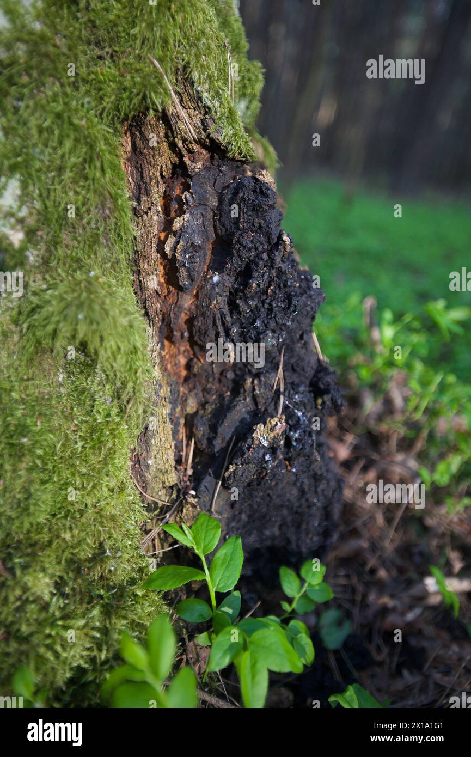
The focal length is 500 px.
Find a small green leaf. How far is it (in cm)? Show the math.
Position in the image: (161, 646)
Edges: (161, 615), (161, 679)
Span in the image = 679 − 615 = 64 px
Real span ≈ 3.1 cm
Depth = focal length × real span / span in the image = 500 × 3.1 / 64 = 24.2 cm
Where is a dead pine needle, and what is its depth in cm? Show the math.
Position in the image: (175, 99)
Edges: (149, 54), (195, 141)
Span in the image = √((195 − 149)² + (141 − 54)²) = 98 px
Real span ≈ 6.4 cm
Depth = focal length × real span / span in the image = 500 × 6.4 / 98 = 32.7 cm
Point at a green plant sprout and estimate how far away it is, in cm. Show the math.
Position in the image: (222, 616)
Edges: (166, 525), (298, 672)
Span in the image = √((298 − 166)² + (672 − 525)²) = 198 px
Real span ≈ 12.1 cm
Depth = focal length × real span / span in the image = 500 × 12.1 / 198 = 30.6 cm
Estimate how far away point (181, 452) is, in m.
0.384
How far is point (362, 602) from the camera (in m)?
0.468
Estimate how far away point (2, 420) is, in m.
0.305
